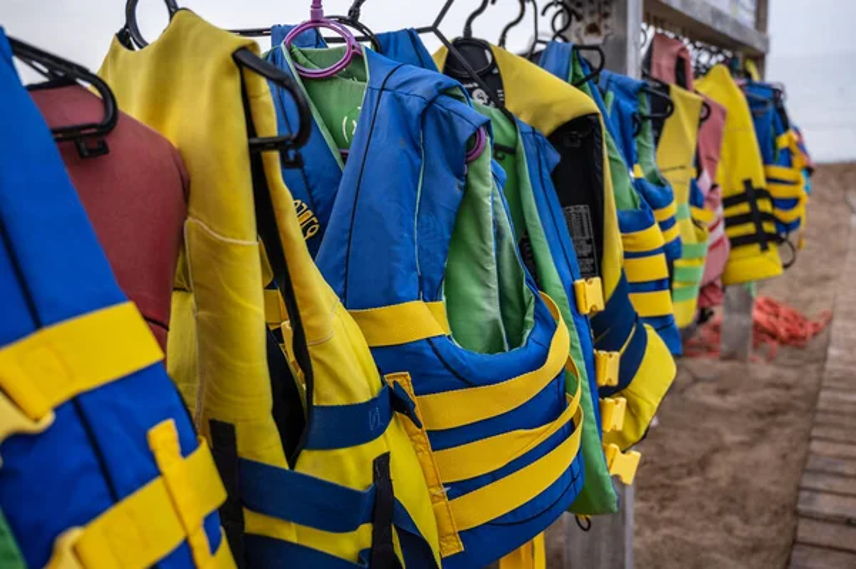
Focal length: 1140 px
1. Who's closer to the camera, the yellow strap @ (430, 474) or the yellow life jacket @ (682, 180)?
The yellow strap, I think.
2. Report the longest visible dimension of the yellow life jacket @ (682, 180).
close to 1.6 feet
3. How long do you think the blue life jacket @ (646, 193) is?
It measures roughly 1.6 feet.
